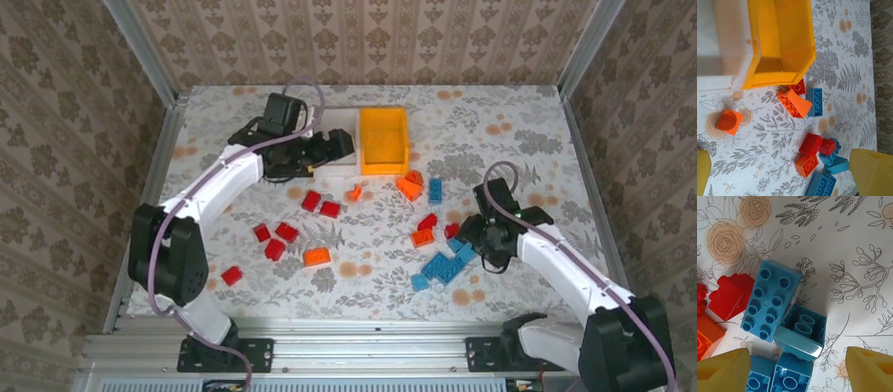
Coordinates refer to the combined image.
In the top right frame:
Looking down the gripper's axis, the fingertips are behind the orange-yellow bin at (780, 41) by 25.9 centimetres.
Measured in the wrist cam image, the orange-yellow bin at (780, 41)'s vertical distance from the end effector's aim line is 3.7 centimetres up.
